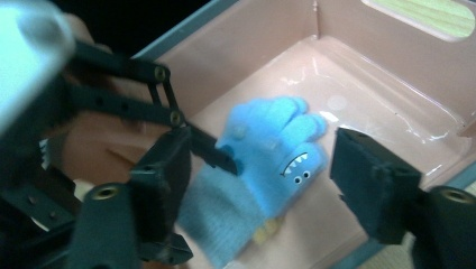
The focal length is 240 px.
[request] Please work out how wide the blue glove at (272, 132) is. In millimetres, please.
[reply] Measured across, the blue glove at (272, 132) comes to 81 millimeters.
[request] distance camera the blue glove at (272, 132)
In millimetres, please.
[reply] The distance between the lens and the blue glove at (272, 132) is 194 millimeters.
